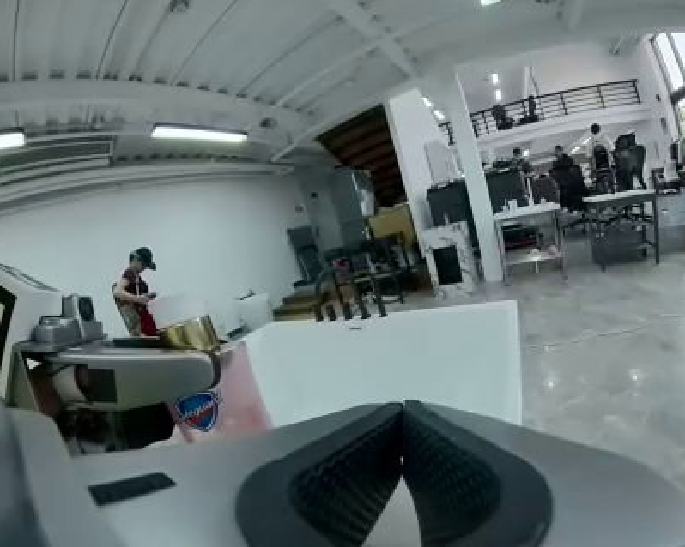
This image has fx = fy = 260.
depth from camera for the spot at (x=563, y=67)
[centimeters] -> 417.1
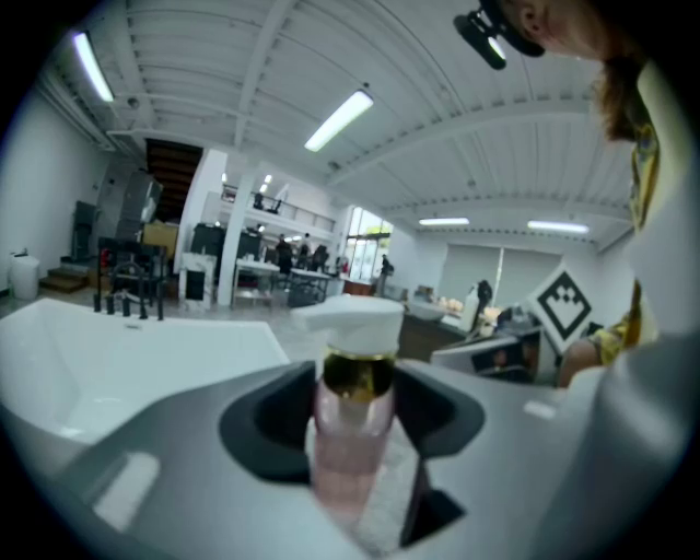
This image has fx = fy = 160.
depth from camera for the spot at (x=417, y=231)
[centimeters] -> 572.2
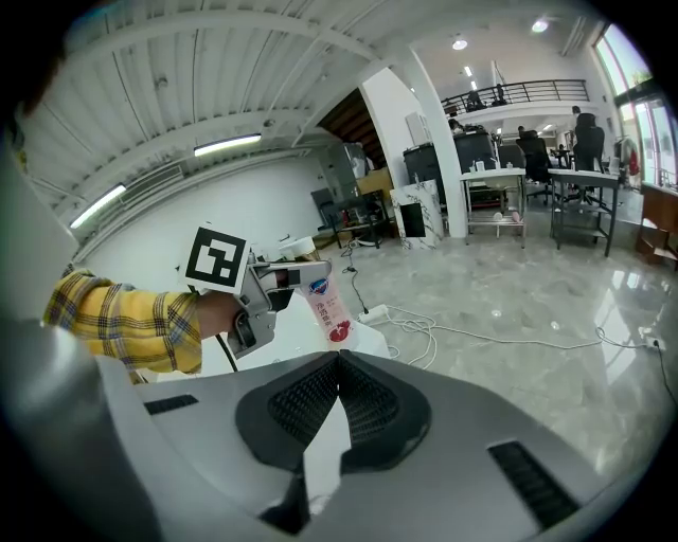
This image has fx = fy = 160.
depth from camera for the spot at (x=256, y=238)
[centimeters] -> 362.3
